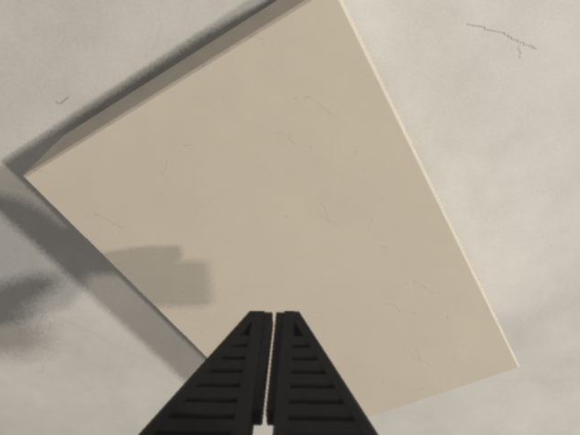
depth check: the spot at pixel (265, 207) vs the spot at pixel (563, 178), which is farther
spot at pixel (563, 178)
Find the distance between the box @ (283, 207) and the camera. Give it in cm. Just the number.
15.8
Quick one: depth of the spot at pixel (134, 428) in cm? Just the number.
28.3
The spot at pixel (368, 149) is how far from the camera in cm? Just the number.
14.6
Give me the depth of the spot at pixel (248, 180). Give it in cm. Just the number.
15.2
